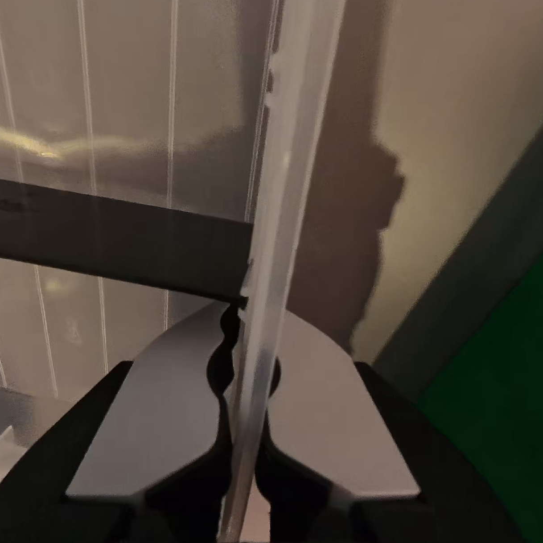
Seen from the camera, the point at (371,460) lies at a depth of 6.7 cm.
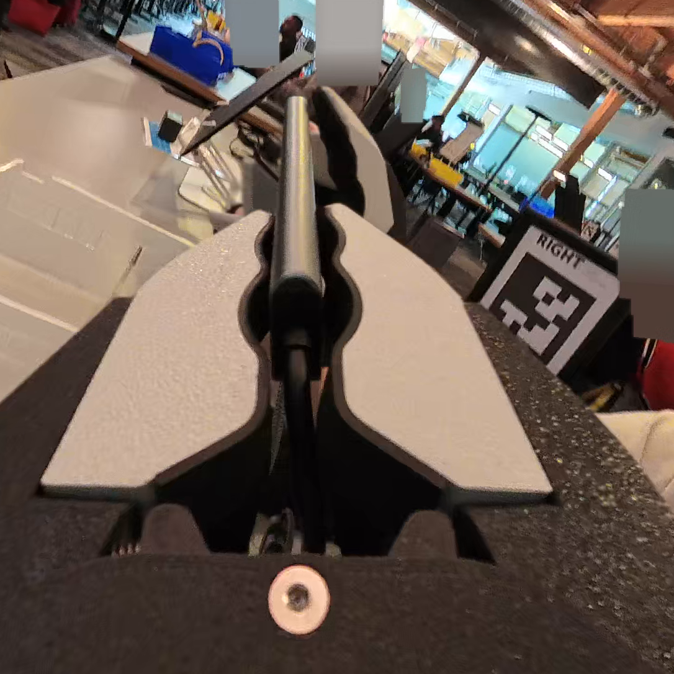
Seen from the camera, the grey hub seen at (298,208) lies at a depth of 11.2 cm.
